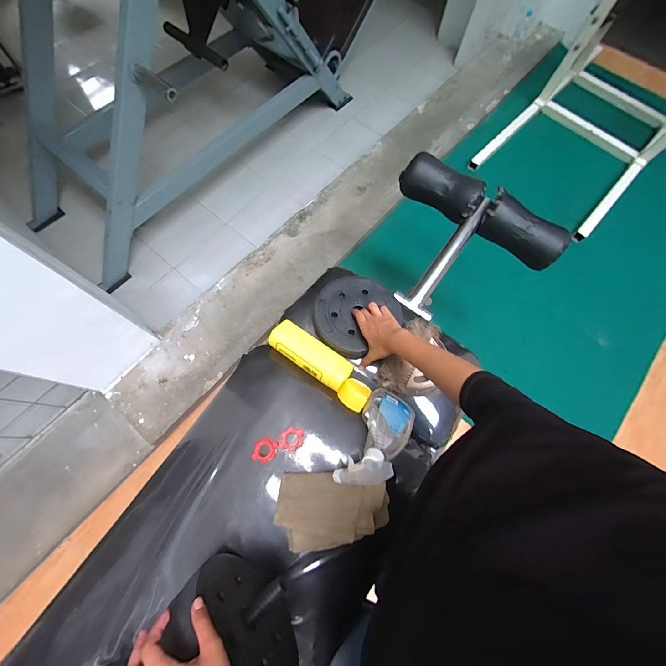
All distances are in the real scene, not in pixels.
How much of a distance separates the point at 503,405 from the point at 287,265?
1.202 meters

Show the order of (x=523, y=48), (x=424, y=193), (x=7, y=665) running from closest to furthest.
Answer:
(x=7, y=665)
(x=424, y=193)
(x=523, y=48)

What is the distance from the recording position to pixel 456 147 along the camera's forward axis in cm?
175.8

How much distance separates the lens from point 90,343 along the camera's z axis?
0.984 m

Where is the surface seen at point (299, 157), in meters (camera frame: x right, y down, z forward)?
(-0.218, -1.126, 2.001)

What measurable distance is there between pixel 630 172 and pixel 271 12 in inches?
78.32

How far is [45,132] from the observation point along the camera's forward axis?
132.3 centimetres

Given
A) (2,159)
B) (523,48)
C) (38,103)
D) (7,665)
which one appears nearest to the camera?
(7,665)

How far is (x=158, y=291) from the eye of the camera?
1.571 m

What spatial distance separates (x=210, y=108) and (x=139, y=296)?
143.6 centimetres

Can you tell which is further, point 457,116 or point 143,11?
point 457,116

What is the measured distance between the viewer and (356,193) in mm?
1588

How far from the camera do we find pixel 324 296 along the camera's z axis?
69.7 centimetres

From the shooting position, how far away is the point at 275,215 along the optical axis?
1.845 meters

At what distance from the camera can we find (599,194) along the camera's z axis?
6.143 ft

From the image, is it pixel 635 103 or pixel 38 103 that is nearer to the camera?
pixel 38 103

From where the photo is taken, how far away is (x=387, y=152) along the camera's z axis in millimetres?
1618

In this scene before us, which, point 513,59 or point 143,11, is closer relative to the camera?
point 143,11

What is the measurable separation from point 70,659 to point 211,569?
1.058 feet

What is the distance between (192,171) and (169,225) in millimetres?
322

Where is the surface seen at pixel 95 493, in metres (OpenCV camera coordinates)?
(-0.868, 0.587, 1.110)

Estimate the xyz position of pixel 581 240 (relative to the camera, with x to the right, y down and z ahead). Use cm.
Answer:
(127.2, -47.4, 164.7)

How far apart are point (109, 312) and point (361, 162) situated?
136.4 cm
